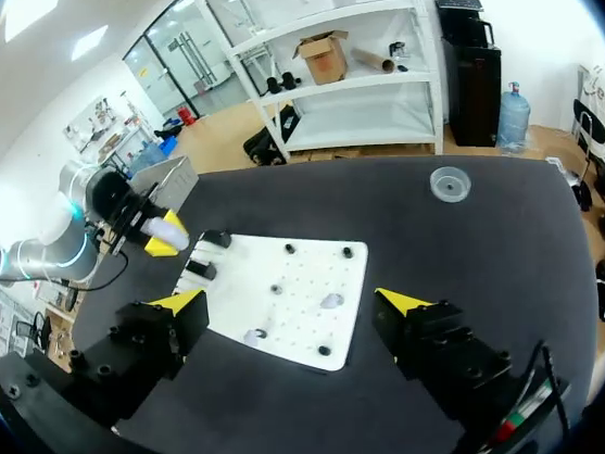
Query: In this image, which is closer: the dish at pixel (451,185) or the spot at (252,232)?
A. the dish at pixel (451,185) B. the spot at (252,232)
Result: A
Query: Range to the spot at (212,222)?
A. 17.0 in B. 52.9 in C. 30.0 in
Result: A
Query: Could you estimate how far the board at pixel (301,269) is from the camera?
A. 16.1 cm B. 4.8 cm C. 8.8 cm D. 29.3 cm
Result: D
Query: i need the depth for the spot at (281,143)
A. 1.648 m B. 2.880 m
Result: A
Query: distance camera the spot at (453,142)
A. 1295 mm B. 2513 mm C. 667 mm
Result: A
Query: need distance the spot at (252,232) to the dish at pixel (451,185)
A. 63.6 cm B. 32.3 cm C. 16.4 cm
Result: B
